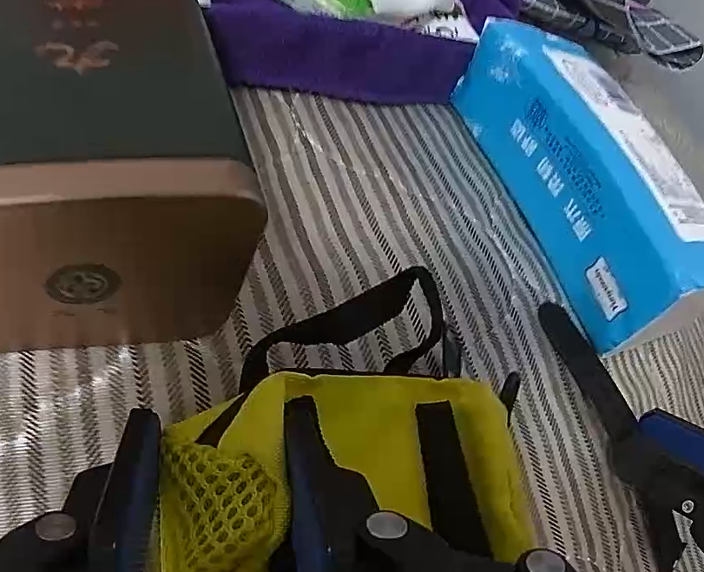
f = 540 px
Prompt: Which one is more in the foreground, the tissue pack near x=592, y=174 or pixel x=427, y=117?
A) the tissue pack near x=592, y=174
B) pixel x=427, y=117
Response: A) the tissue pack near x=592, y=174

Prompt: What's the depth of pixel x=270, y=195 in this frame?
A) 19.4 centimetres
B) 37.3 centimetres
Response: A) 19.4 centimetres

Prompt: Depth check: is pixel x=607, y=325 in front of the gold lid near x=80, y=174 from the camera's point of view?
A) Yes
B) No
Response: B) No

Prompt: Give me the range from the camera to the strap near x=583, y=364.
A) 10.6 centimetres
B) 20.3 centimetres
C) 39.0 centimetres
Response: B) 20.3 centimetres

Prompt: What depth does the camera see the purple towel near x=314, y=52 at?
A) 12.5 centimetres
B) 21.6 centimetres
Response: B) 21.6 centimetres

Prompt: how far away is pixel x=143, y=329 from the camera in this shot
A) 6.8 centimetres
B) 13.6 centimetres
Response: B) 13.6 centimetres

